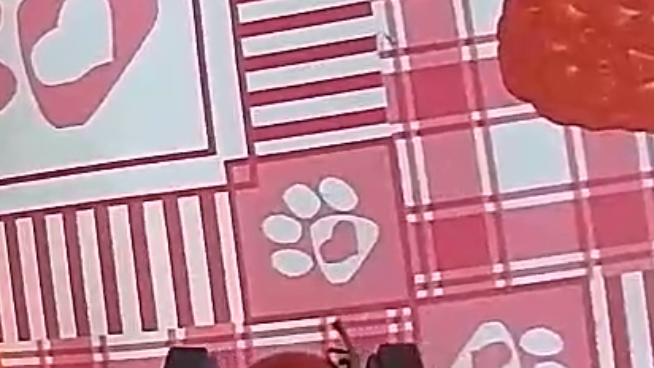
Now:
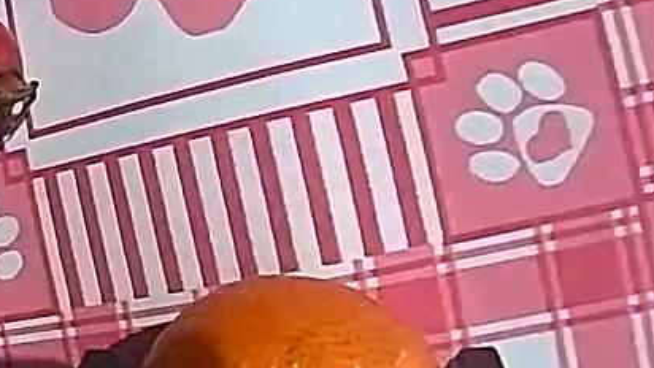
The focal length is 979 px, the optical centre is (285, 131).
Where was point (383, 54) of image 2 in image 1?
[208, 160]
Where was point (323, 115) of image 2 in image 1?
[154, 205]
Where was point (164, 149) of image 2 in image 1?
[25, 220]
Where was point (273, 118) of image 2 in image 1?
[114, 204]
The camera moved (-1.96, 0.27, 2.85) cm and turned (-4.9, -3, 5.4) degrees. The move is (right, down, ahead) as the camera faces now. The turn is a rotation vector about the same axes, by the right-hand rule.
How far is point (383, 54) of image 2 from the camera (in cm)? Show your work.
Same point in image 1: (208, 160)
Lens distortion: small
Corrected for the turn = (208, 160) rotated by (4.9, 3, -5.4) degrees = (258, 81)
Shift in x = 258 - 383 = -125 px
Pixels from centre = 258 - 285 = -27 px
Depth = (focal length × move right - pixels from centre × move ahead) / shift = (979 × (-1.96) - (-27) × 2.85) / (-125) = (-1918.84 - (-76.95)) / (-125) = -1841.89 / (-125) = 14.7 cm
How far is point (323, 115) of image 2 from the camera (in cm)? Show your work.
Same point in image 1: (154, 205)
Lens distortion: small
Corrected for the turn = (154, 205) rotated by (4.9, 3, -5.4) degrees = (210, 131)
Shift in x = 210 - 323 = -113 px
Pixels from centre = 210 - 285 = -75 px
Depth = (focal length × move right - pixels from centre × move ahead) / shift = (979 × (-1.96) - (-75) × 2.85) / (-113) = (-1918.84 - (-213.75)) / (-113) = -1705.09 / (-113) = 15.1 cm
